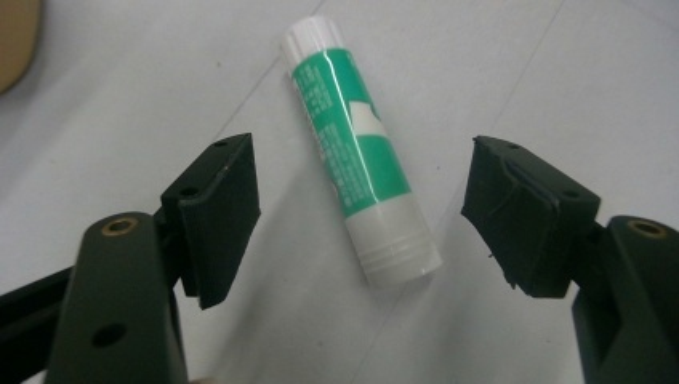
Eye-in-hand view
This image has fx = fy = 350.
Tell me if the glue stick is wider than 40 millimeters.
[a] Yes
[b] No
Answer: [b] No
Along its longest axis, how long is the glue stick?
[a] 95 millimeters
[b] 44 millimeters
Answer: [a] 95 millimeters
